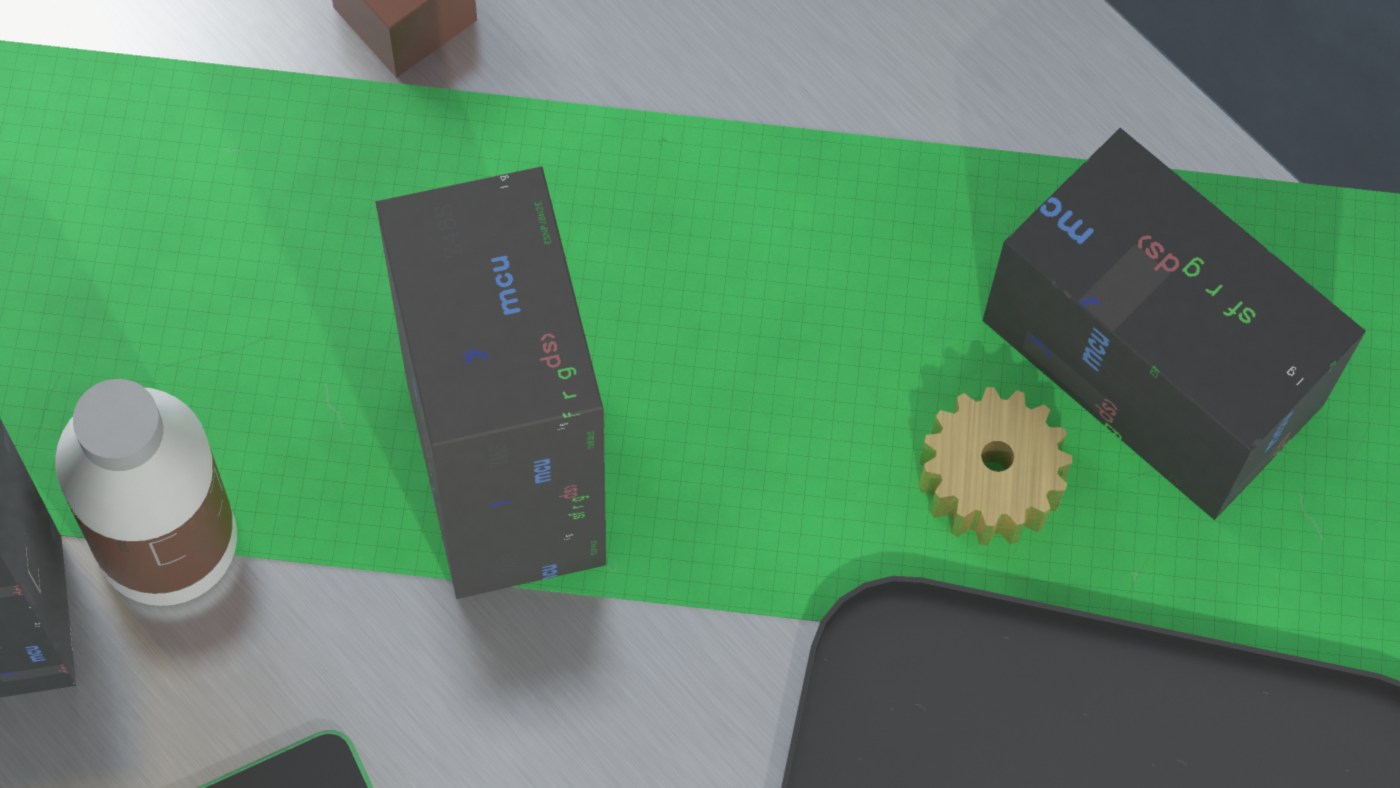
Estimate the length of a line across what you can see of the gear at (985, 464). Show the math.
Physical span ~ 5.7 cm
Opposite edges: (923, 449), (1066, 484)
Span in the image = sqrt((1066 - 923)**2 + (484 - 449)**2) = 147 px
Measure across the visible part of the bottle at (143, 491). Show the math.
Physical span ~ 5.3 cm
Opposite edges: (76, 518), (215, 463)
Span in the image = sqrt((215 - 76)**2 + (518 - 463)**2) = 149 px
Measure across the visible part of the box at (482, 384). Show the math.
Physical span ~ 6.5 cm
Opposite edges: (411, 401), (591, 360)
Span in the image = sqrt((591 - 411)**2 + (401 - 360)**2) = 185 px
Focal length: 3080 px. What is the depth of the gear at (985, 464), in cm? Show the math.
Distance = focal length * physical span / span in the image = 3080 * 5.7 / 147 = 119.4 cm
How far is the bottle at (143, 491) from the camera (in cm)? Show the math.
Distance = focal length * physical span / span in the image = 3080 * 5.3 / 149 = 109.6 cm
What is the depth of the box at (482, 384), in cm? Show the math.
Distance = focal length * physical span / span in the image = 3080 * 6.5 / 185 = 108.2 cm
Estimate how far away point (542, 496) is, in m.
1.113
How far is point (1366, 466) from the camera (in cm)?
122.6
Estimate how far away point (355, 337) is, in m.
1.237
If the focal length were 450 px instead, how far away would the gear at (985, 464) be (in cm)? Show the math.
Distance = focal length * physical span / span in the image = 450 * 5.7 / 147 = 17.4 cm
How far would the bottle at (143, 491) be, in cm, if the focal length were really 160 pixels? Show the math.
Distance = focal length * physical span / span in the image = 160 * 5.3 / 149 = 5.7 cm
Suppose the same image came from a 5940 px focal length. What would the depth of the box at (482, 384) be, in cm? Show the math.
Distance = focal length * physical span / span in the image = 5940 * 6.5 / 185 = 208.7 cm
